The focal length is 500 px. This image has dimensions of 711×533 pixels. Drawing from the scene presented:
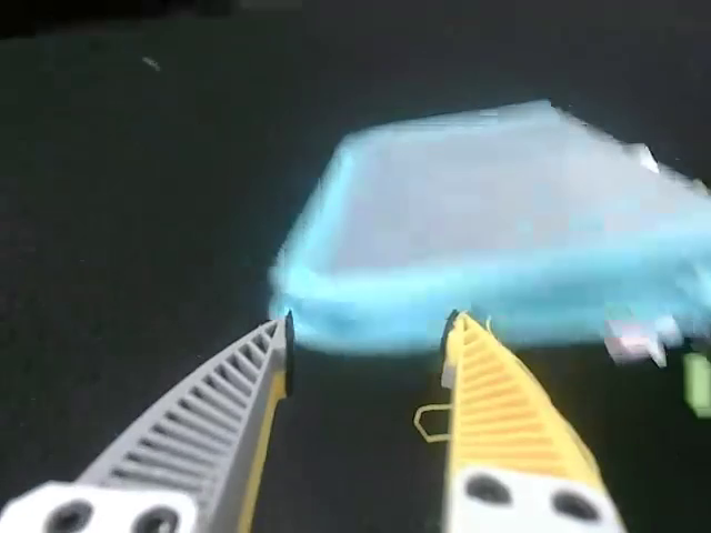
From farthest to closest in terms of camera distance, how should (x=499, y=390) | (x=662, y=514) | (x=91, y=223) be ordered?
(x=91, y=223) → (x=662, y=514) → (x=499, y=390)

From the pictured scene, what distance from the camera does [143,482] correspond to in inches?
3.17

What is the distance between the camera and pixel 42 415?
0.858 ft

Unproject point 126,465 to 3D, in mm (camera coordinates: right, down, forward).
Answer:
(-35, 34, 82)

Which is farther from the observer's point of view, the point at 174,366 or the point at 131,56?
the point at 131,56

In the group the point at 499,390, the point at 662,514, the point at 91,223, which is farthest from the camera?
the point at 91,223

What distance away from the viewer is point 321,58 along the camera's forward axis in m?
0.377

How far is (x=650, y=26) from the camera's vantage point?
38.5cm

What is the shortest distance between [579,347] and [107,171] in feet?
0.995

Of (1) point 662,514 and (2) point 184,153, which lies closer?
(1) point 662,514

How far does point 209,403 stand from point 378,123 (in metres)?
0.279

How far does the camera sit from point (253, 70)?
37.1 cm

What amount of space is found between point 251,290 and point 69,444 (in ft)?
0.391

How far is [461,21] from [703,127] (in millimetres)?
186

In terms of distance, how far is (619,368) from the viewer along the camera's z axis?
0.259 meters

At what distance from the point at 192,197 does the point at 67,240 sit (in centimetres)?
7.8

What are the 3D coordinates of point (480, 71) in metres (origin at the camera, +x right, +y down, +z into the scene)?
(0.100, -0.136, 0.369)

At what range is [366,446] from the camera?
0.254 metres

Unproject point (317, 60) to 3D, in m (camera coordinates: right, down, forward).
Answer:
(-0.019, -0.147, 0.376)

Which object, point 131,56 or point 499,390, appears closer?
point 499,390

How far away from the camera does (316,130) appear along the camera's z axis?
0.346 metres

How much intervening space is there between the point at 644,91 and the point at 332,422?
1.028 ft

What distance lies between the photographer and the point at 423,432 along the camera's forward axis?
0.255m
